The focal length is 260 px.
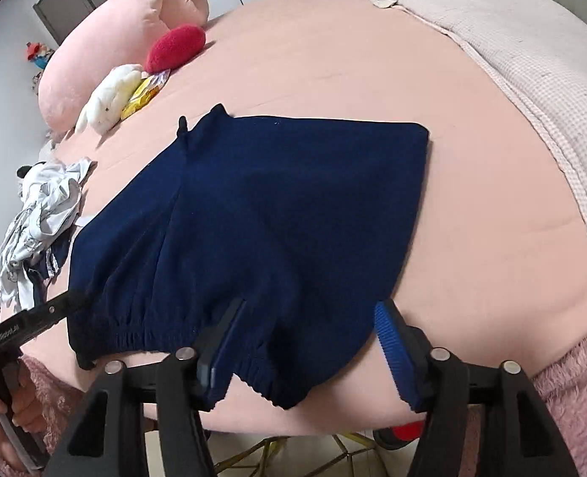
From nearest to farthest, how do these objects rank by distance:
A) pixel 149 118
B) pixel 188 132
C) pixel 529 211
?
pixel 529 211
pixel 188 132
pixel 149 118

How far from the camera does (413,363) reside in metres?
0.07

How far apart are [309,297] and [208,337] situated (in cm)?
8.7

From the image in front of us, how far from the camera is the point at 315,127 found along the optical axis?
0.23 meters

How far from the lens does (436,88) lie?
0.752 ft

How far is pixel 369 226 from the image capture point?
6.95 inches

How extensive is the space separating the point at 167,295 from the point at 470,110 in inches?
13.32

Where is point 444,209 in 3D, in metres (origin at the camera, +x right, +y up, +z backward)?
(0.112, 0.022, -0.170)

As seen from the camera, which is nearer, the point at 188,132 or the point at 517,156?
the point at 517,156

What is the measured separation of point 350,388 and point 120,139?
2.059ft

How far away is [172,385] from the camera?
6.3cm

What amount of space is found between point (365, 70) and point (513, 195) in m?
0.24

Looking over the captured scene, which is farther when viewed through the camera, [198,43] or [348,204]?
[198,43]

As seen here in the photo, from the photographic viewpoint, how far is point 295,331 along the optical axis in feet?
0.51

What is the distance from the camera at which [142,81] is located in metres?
0.54

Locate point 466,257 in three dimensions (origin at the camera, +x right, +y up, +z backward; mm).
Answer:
(118, -13, -150)

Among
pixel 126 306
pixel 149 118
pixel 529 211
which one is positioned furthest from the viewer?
pixel 149 118

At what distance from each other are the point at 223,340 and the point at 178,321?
11.7 cm

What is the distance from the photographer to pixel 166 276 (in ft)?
0.65

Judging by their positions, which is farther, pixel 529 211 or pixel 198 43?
pixel 198 43

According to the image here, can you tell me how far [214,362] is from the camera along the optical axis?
2.96 inches

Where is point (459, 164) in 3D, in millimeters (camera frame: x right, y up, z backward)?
(139, 64, -181)

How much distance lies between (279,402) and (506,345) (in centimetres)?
15.0
